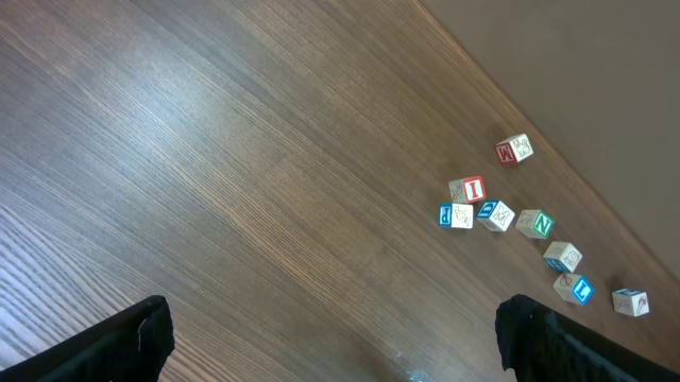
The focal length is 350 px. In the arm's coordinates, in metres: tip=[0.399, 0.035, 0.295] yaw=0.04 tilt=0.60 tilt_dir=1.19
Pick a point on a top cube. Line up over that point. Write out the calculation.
Top cube: at (513, 149)
Going straight down, the gripper lands at: (266, 243)
Gap right in the image ≈ 0.318 m
Gap up in the image ≈ 0.122 m
Image right, in the arm's axes = (cos(yaw), sin(yaw)) = (cos(0.04), sin(0.04)) = (0.999, 0.040)
Image up, in the arm's axes = (-sin(yaw), cos(yaw)) = (-0.040, 0.999)
Move = gap right · image right + gap up · image up = 0.318 · (0.999, 0.040) + 0.122 · (-0.040, 0.999) = (0.313, 0.135) m
Goal = tip + move = (0.399, 0.035) + (0.313, 0.135) = (0.712, 0.170) m
Length of the move = √(0.313² + 0.135²) = 0.341 m
Lined up to begin with (within 0.02 m)? 0.341 ≥ 0.02, so no
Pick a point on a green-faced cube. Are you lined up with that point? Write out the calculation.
Green-faced cube: at (534, 224)
Going straight down, the gripper lands at: (266, 243)
Gap right in the image ≈ 0.350 m
Gap up in the image ≈ 0.022 m
Image right, in the arm's axes = (cos(yaw), sin(yaw)) = (cos(0.04), sin(0.04)) = (0.999, 0.040)
Image up, in the arm's axes = (-sin(yaw), cos(yaw)) = (-0.040, 0.999)
Move = gap right · image right + gap up · image up = 0.350 · (0.999, 0.040) + 0.022 · (-0.040, 0.999) = (0.349, 0.036) m
Goal = tip + move = (0.399, 0.035) + (0.349, 0.036) = (0.748, 0.071) m
Length of the move = √(0.349² + 0.036²) = 0.351 m
Lined up (within 0.02 m)? 0.351 ≥ 0.02, so no
